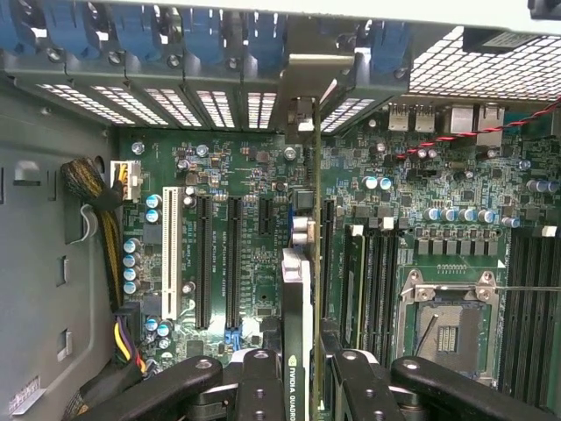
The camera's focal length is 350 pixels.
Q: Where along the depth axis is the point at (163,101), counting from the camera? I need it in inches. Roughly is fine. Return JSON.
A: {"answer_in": 6}
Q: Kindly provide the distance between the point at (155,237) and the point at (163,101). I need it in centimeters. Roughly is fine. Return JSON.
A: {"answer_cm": 10}
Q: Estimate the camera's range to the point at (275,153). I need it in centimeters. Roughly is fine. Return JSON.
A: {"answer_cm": 24}
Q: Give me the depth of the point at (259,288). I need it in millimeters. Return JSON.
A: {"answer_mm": 242}
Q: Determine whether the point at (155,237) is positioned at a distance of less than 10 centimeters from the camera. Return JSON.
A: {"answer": false}
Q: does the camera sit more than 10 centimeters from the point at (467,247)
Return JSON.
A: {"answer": true}
